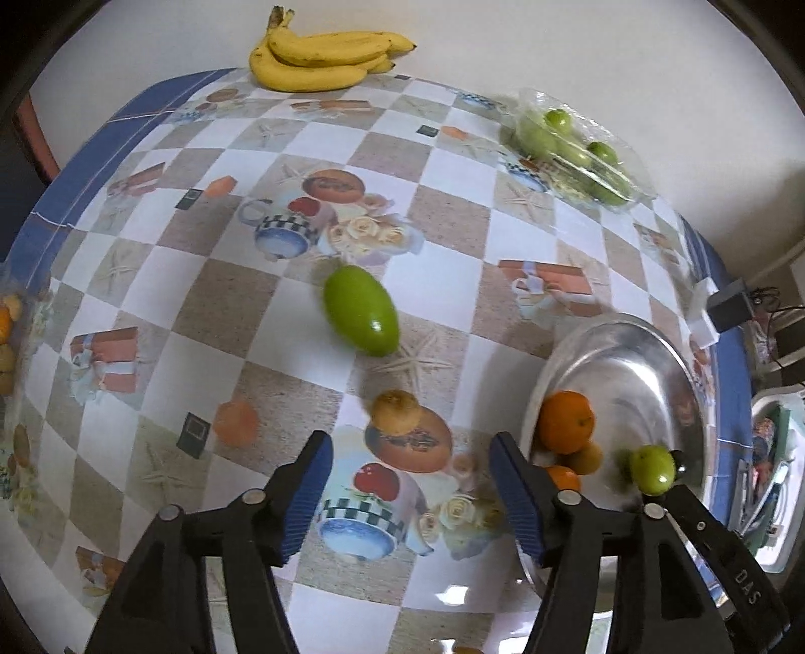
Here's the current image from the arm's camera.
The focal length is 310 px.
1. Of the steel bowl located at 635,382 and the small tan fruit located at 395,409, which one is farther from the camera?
steel bowl
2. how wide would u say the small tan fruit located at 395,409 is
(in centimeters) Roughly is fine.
3
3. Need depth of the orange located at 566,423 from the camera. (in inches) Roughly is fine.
6
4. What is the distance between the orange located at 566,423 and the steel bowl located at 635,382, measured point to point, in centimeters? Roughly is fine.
12
